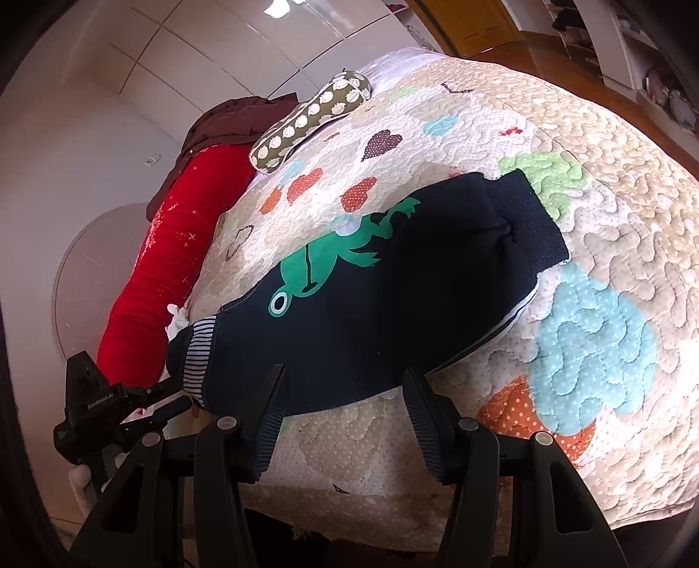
Operator: Check whether the distance from the camera to the spot at pixel 309,305 is below 50 cm. (yes/no)
Robot: yes
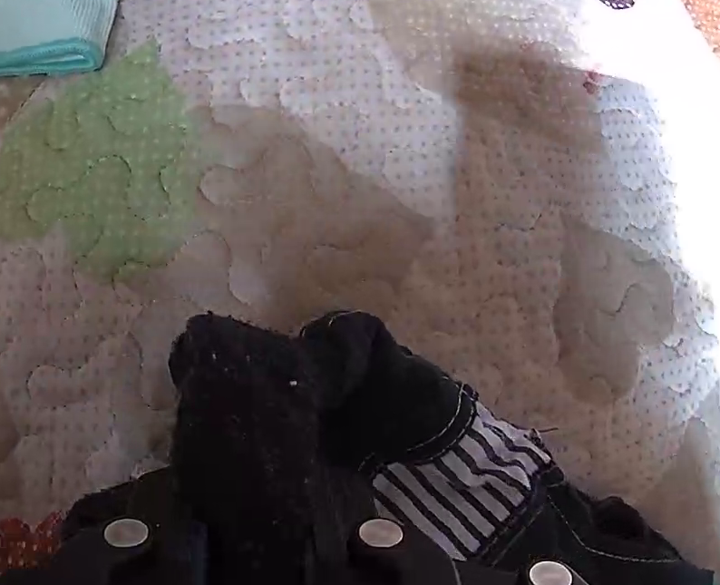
Operator: Check whether the distance from the camera to the spot at pixel 516,311 is below 29 cm. (yes/no)
Robot: yes
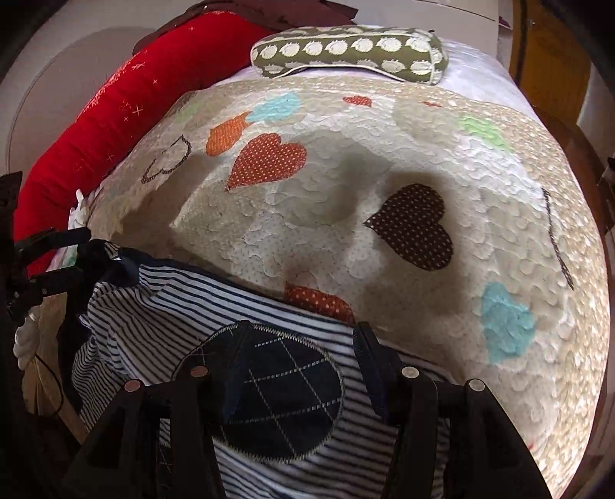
Operator: Check whether the distance from the camera to the spot at pixel 415,149 is below 10 cm. (yes/no)
Robot: no
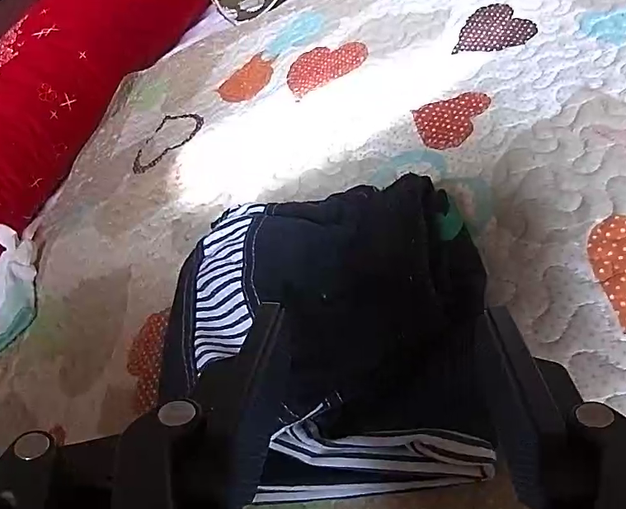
Operator: Check whether the distance from the camera to the spot at pixel 505,340 is below 8 cm. (yes/no)
Robot: no
